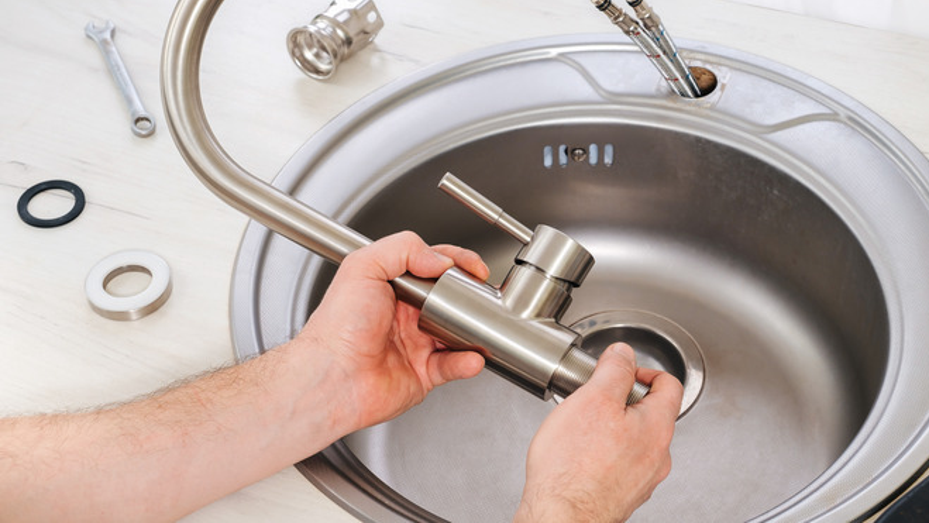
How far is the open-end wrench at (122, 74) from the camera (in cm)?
108.4
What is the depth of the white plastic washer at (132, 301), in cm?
89.1
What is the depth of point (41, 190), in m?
0.978
